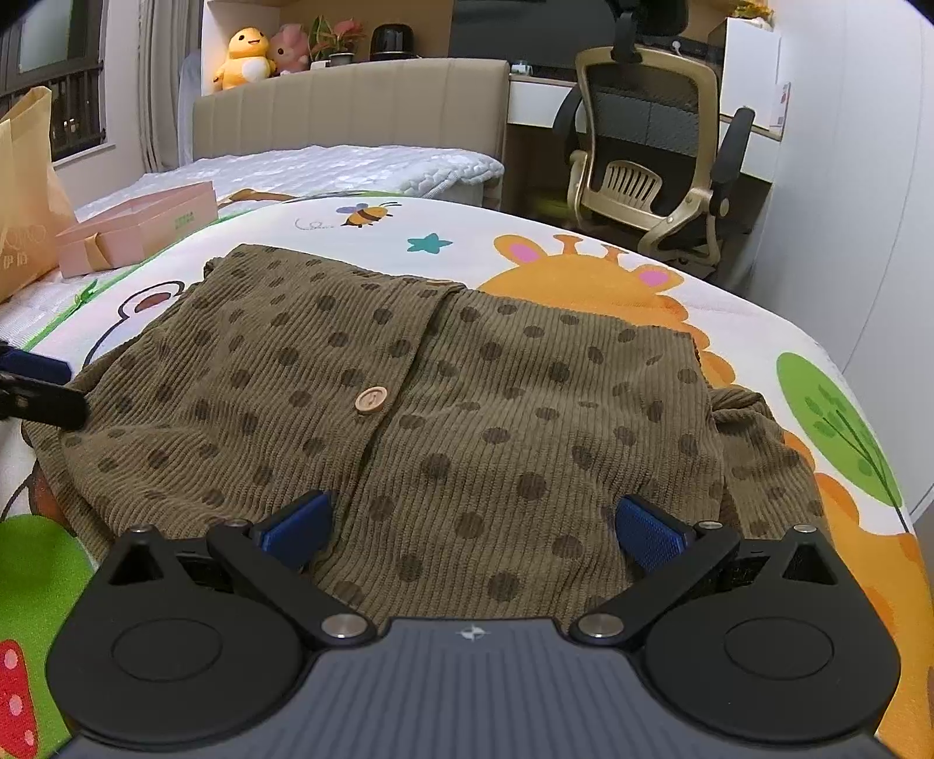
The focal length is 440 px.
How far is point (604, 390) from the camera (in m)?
0.180
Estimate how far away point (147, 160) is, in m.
1.793
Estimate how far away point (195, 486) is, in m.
0.144
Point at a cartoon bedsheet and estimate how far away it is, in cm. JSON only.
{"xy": [501, 254], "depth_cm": 38.7}
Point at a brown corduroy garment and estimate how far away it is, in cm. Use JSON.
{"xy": [478, 491], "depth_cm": 14.2}
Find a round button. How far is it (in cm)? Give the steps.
Location: (371, 399)
Edge pixels: (356, 408), (387, 392)
Size in pixels = √((387 − 356)² + (408 − 392)²) = 35 px
Actual size ≈ 1.4 cm
Distance = focal length × actual size ÷ size in pixels = 440 × 1.4 ÷ 35 = 17.6 cm
